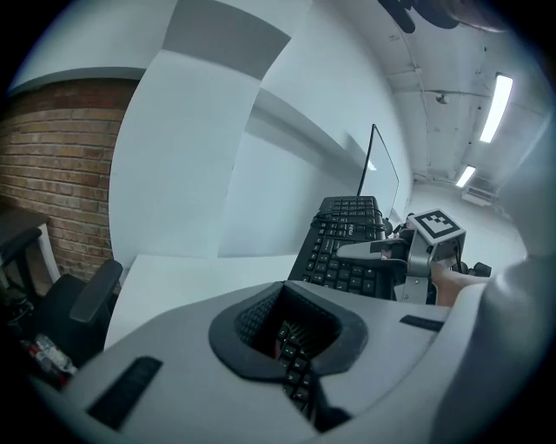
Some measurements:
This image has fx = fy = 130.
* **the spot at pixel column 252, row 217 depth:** 75.0 centimetres
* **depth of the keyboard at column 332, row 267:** 20.1 centimetres
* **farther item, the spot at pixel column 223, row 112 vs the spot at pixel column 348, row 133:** the spot at pixel column 348, row 133
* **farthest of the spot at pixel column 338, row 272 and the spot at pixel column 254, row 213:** the spot at pixel column 254, row 213
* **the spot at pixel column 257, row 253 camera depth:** 85.4 centimetres
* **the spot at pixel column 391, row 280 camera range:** 14.8 centimetres
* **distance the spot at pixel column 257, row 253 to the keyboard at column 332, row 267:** 71.0 centimetres
